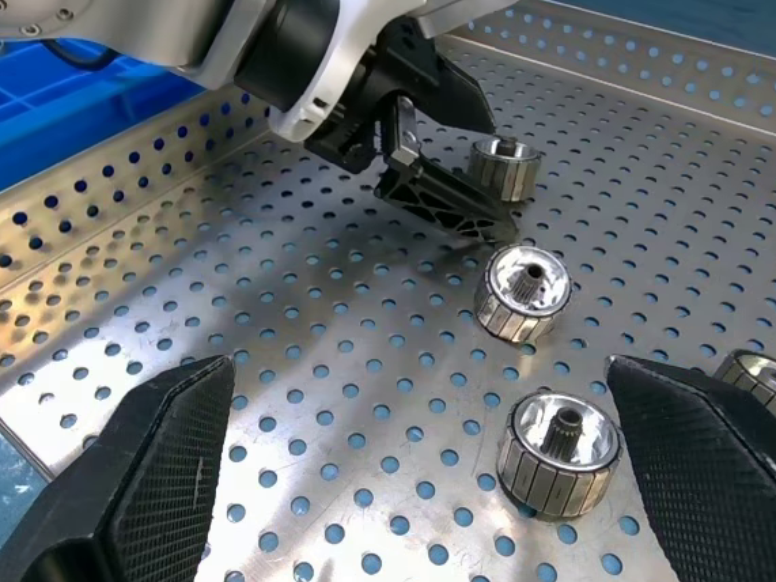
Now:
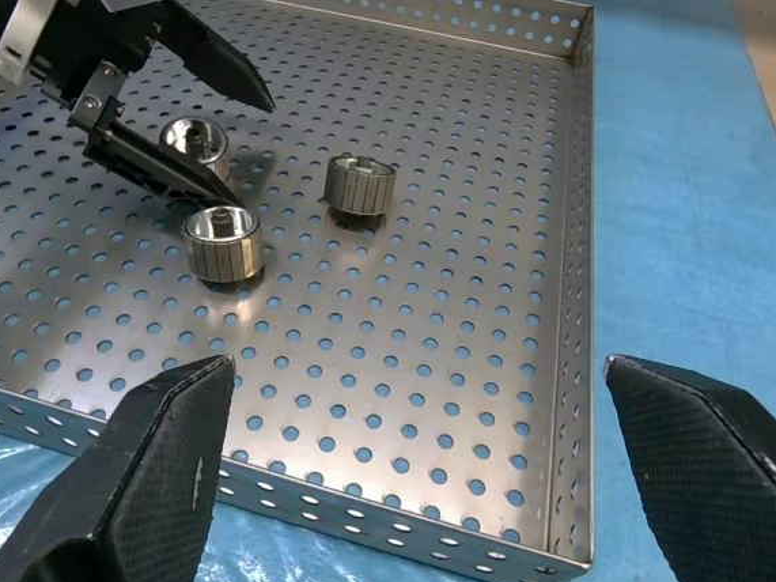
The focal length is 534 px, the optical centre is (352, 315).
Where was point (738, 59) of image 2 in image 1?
out of view
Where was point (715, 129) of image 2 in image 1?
out of view
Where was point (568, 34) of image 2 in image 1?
out of view
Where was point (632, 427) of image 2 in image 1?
on the gripper
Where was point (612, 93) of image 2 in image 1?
out of view
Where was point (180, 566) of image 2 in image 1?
on the gripper
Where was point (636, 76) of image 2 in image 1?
out of view
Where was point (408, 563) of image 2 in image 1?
out of view
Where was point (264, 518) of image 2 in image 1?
out of view
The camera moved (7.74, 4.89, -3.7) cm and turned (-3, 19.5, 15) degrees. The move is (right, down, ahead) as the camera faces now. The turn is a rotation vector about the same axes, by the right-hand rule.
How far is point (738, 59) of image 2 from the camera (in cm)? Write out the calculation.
In image 1: out of view, so can't triangulate
Depth ≈ 44.4 cm
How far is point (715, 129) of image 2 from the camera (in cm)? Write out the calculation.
In image 1: out of view, so can't triangulate
Depth ≈ 36.6 cm
